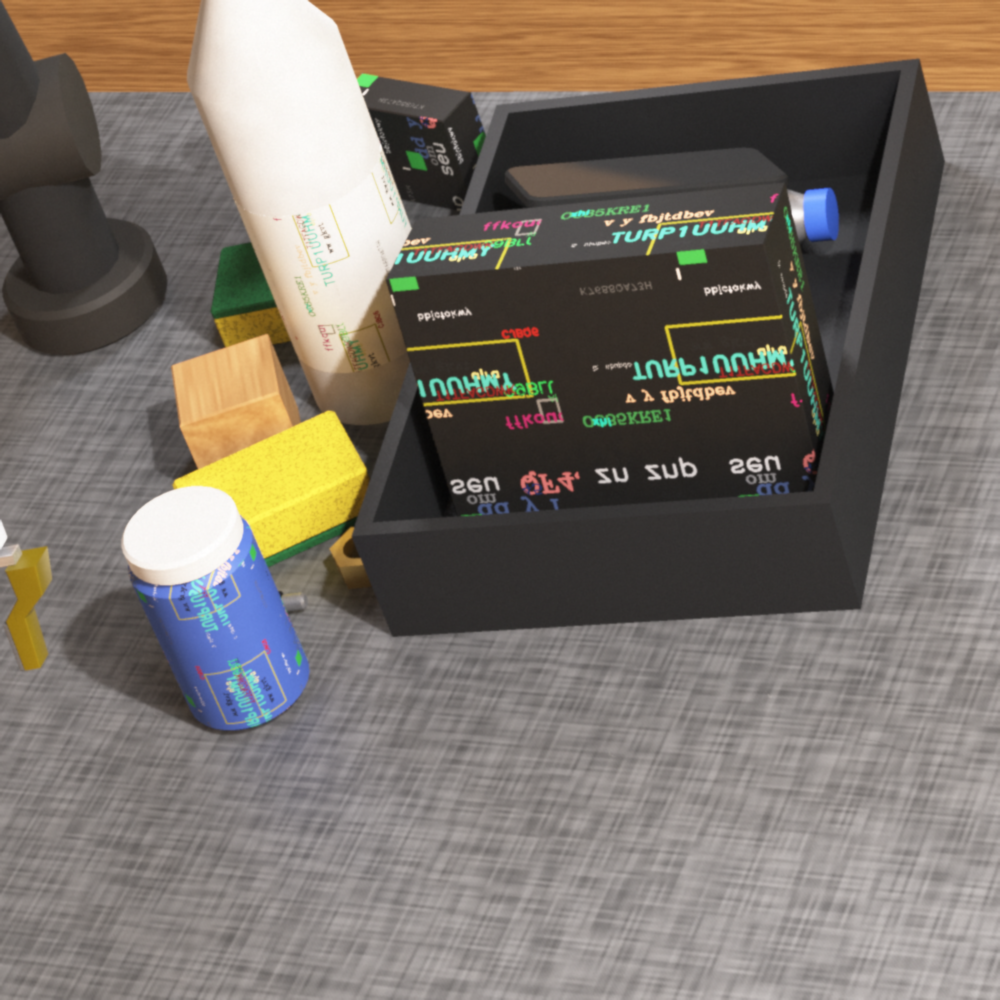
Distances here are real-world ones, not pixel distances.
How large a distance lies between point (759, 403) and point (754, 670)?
5.68 inches

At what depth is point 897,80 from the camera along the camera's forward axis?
6.924 ft

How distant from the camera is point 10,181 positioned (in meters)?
2.18

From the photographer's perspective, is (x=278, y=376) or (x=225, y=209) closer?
(x=278, y=376)

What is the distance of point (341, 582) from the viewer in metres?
2.02

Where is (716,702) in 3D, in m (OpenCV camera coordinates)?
(0.111, 0.103, 1.864)

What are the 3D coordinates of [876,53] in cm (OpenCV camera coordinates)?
(36.5, -43.3, 353.3)

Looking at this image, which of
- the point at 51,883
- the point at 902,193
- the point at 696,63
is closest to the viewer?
the point at 51,883

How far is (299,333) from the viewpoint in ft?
6.86

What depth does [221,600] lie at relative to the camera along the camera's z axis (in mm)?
1886

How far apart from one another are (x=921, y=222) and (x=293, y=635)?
0.44 metres

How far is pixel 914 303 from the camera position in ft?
6.73

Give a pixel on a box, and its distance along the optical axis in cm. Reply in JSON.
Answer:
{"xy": [425, 138], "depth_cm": 222.4}

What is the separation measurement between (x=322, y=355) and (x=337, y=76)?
0.588 feet

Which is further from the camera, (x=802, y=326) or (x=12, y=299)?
(x=12, y=299)

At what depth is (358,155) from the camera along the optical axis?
2.02 metres

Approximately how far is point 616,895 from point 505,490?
291mm

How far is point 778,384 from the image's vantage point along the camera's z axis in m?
1.90
